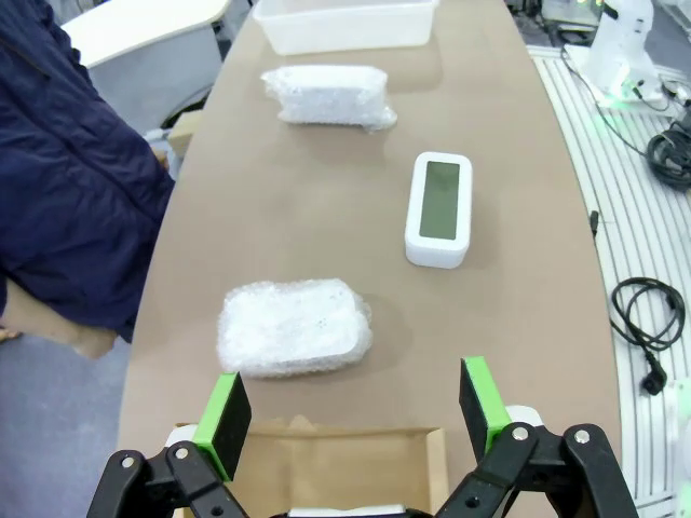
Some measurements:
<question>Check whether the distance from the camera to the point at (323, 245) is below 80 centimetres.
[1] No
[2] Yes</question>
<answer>[2] Yes</answer>
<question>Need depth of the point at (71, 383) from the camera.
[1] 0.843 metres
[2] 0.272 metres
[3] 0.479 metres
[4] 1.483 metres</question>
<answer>[4] 1.483 metres</answer>
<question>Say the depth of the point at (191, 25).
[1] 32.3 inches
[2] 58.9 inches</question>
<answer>[1] 32.3 inches</answer>
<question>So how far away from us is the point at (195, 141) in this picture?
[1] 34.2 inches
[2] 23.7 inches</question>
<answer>[2] 23.7 inches</answer>
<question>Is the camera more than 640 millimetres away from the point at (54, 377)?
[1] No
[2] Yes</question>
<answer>[2] Yes</answer>
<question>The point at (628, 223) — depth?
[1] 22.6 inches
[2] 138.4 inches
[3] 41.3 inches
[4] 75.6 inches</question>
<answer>[1] 22.6 inches</answer>
